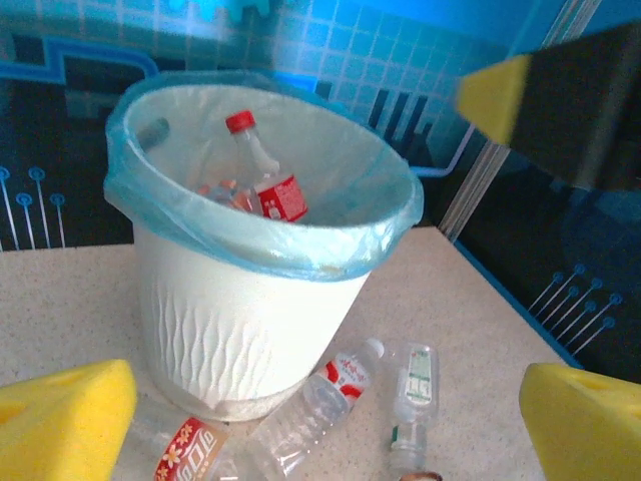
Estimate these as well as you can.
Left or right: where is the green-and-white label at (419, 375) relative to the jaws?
right
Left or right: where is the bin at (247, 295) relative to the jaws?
left
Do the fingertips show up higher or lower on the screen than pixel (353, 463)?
higher
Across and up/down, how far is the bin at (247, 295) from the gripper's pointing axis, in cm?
left: 5.9 centimeters / down: 9.6 centimeters
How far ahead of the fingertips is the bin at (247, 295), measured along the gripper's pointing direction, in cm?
about 17.2 centimeters
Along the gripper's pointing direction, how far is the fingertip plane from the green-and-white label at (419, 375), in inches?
about 11.6 inches
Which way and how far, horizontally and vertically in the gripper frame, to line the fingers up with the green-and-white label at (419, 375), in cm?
right: 11.8 centimeters / down: 30.4 centimeters
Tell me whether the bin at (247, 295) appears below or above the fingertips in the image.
above
